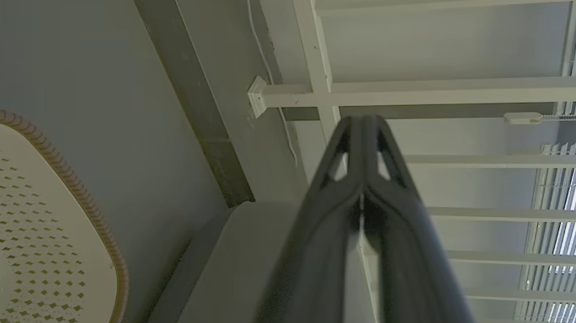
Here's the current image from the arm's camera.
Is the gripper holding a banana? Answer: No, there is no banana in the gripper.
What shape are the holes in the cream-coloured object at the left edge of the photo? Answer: small diamonds or squares
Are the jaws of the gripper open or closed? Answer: Closed
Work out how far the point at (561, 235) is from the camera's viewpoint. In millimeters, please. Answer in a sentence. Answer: The point at (561, 235) appears at a camera distance of 1104 mm.
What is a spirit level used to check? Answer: It is used to check whether a surface is perfectly horizontal or vertical.
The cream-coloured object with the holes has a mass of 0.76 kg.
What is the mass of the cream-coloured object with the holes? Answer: 0.76 kg
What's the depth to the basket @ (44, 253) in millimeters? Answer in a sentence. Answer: The distance from the camera to the basket @ (44, 253) is 495 mm.
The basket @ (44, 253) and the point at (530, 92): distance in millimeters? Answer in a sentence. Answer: Measured point to point, the basket @ (44, 253) and the point at (530, 92) are 806 mm apart.
